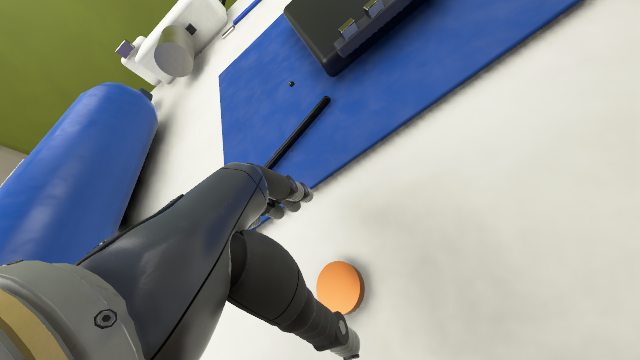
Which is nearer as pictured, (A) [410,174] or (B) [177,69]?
(A) [410,174]

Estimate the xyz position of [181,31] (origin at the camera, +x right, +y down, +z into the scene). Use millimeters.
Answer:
(-493, -529, 854)

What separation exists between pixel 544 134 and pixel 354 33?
242mm

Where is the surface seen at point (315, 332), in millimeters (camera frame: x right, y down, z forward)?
(-2, 76, 120)

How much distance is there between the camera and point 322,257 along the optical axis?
0.872 ft

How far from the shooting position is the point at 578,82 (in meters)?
0.20

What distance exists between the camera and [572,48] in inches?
8.62

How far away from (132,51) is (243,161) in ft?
3.42

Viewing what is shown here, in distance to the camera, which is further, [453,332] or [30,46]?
[30,46]

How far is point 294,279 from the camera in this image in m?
0.10

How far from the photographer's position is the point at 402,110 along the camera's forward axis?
280mm

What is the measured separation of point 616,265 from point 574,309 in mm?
38

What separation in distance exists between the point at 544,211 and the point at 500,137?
7.4 centimetres

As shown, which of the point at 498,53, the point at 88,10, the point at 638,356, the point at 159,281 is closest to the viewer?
the point at 159,281

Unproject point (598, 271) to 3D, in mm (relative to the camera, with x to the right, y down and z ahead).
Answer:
(178, 58, 153)

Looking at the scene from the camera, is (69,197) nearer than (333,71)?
No

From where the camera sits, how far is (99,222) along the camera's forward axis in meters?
0.49

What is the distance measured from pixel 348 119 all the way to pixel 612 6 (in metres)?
0.26

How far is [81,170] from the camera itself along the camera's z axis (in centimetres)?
50.2

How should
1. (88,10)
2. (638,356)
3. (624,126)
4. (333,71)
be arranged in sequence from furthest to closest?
(88,10)
(333,71)
(624,126)
(638,356)

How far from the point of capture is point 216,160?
1.643 feet

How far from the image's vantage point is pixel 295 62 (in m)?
0.47

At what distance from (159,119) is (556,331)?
1089mm
